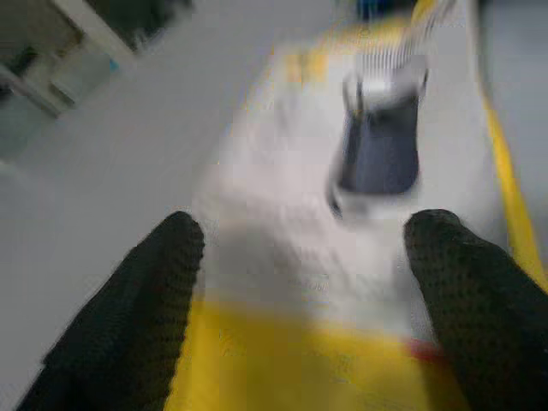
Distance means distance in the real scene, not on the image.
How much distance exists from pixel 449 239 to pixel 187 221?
6.7cm

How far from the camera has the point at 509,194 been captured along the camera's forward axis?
111 mm

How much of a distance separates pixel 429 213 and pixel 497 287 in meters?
0.032

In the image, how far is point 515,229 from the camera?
104 mm

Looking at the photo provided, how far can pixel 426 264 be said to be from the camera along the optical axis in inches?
3.44

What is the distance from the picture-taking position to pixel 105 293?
0.068 metres

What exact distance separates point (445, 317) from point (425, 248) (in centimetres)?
1.8

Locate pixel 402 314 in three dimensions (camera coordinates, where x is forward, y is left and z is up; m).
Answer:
(0.099, -0.036, -0.030)

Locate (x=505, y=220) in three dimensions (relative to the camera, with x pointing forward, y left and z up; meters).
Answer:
(0.107, -0.071, -0.004)

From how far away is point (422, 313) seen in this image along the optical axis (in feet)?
0.318

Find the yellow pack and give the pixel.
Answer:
[342,257]

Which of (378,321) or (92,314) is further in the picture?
(378,321)

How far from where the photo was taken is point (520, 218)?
4.14 inches

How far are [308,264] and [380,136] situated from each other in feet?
0.245

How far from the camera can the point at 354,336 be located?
99 mm

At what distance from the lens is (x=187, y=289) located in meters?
0.088

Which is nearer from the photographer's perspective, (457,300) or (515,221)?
(457,300)

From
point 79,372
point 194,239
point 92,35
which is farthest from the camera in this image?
point 92,35
